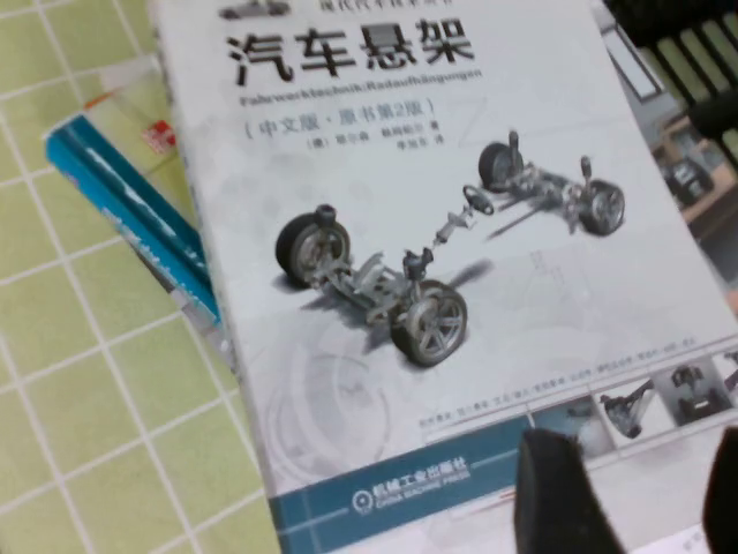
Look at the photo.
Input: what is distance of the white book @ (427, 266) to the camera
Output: 0.256 m
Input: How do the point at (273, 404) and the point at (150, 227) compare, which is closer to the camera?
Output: The point at (273, 404)
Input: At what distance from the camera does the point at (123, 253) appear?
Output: 0.368 m
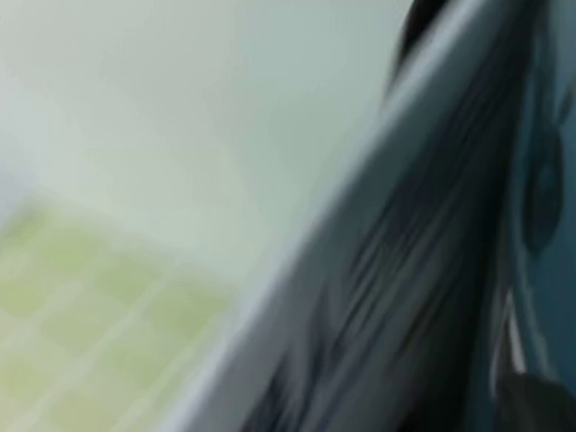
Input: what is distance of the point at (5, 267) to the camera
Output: 0.597 m
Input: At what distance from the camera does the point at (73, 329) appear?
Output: 0.553 m
